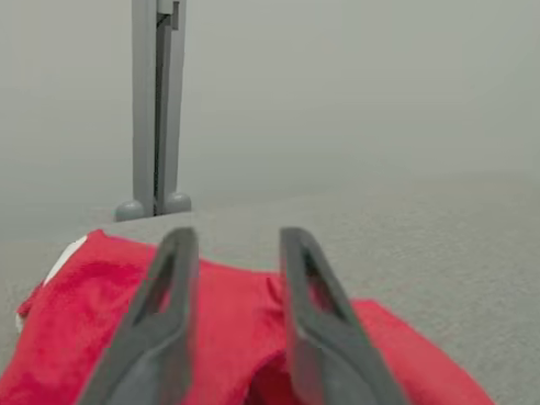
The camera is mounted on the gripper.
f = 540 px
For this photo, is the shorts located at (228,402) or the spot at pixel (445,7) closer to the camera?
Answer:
the shorts located at (228,402)
